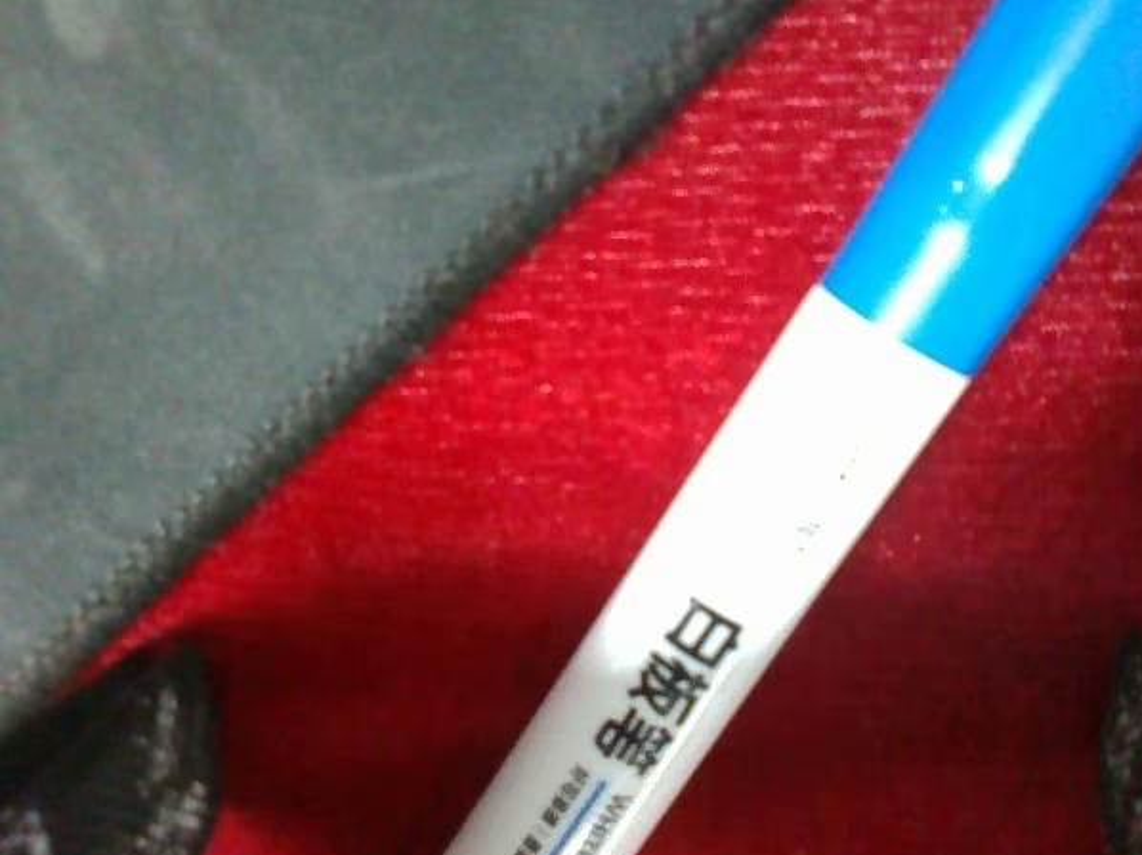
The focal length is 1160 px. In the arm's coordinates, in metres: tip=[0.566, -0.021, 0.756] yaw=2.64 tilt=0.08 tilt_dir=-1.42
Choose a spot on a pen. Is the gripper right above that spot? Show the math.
Pen: at (1083, 54)
Where the gripper would land: (639, 715)
Offset right in the picture ≈ 0.031 m
Offset up in the picture ≈ 0.066 m
Picture right, in the arm's axes = (cos(yaw), sin(yaw)) = (cos(2.64), sin(2.64)) = (-0.877, 0.481)
Picture up, in the arm's axes = (-sin(yaw), cos(yaw)) = (-0.481, -0.877)
Move = offset right × picture right + offset up × picture up = 0.031 × (-0.877, 0.481) + 0.066 × (-0.481, -0.877) = (-0.059, -0.043) m
Target = tip + move = (0.566, -0.021) + (-0.059, -0.043) = (0.507, -0.064) m
Length of the move = √((-0.059)² + (-0.043)²) = 0.073 m
Lined up (within 0.02 m)? 0.073 ≥ 0.02, so no
